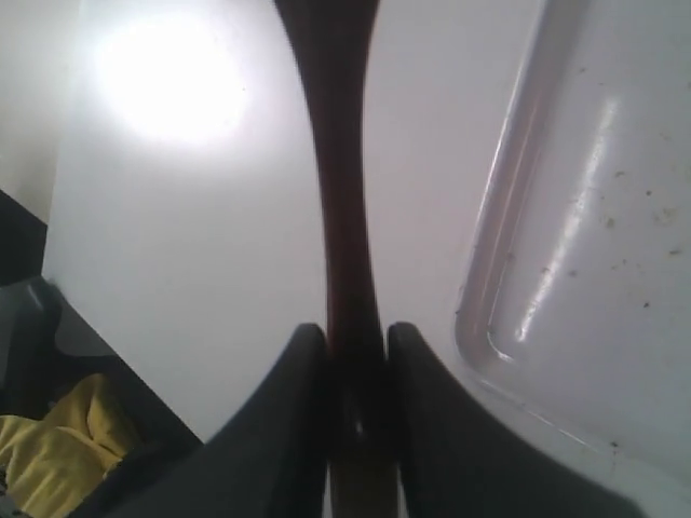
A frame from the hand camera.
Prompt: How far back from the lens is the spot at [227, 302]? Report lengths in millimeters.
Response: Around 486 mm.

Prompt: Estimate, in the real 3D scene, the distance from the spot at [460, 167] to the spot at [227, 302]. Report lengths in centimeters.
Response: I get 25.9 cm.

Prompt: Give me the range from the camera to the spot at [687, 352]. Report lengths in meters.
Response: Depth: 0.241 m.

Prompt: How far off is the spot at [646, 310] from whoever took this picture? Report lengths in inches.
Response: That's 10.0 in.

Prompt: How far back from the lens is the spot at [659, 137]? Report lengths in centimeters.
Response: The camera is 25.6 cm from the spot at [659, 137].

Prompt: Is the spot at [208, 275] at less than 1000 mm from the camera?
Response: yes

